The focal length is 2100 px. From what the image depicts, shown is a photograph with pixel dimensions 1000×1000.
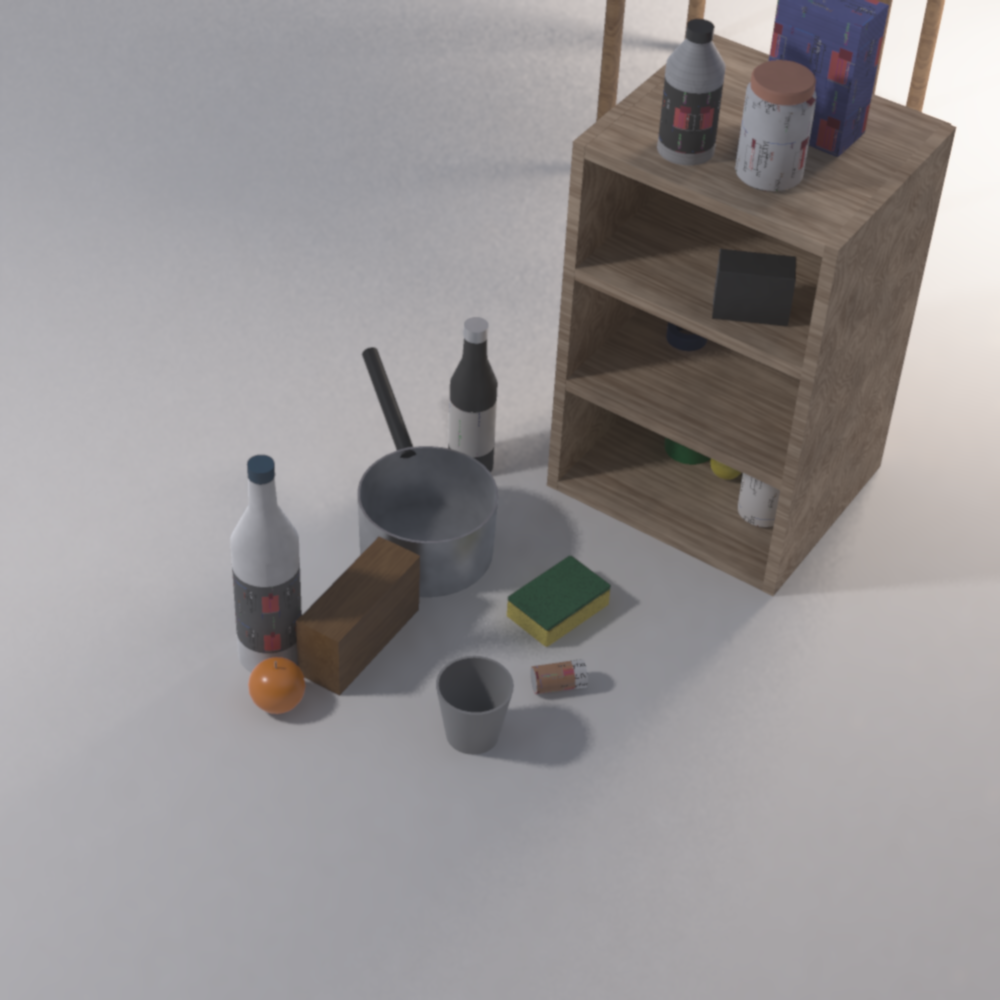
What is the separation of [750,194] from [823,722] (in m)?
0.613

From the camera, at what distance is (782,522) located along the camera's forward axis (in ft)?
8.138

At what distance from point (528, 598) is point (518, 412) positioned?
1.230 feet

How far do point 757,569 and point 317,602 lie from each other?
55.2cm

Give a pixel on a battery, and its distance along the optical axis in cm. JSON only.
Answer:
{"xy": [559, 676], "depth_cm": 241.6}

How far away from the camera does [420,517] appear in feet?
8.637

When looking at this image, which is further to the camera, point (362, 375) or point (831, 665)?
point (362, 375)

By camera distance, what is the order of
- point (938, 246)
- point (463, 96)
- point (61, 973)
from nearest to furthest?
point (61, 973) < point (938, 246) < point (463, 96)

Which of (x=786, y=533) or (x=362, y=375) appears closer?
(x=786, y=533)

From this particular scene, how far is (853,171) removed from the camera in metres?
2.309

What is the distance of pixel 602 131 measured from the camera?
2.345 metres

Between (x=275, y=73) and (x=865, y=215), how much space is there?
1.392 metres

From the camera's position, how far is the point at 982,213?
10.369 feet

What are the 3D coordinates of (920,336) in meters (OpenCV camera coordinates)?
(0.588, -0.229, 2.941)

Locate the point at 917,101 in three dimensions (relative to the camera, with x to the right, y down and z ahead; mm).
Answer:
(660, -630, 3328)

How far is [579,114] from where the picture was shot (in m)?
3.310

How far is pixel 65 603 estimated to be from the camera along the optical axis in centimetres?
250.8

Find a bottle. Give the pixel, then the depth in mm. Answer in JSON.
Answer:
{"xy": [692, 97], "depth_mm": 2244}

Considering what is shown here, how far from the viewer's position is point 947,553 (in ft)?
8.628
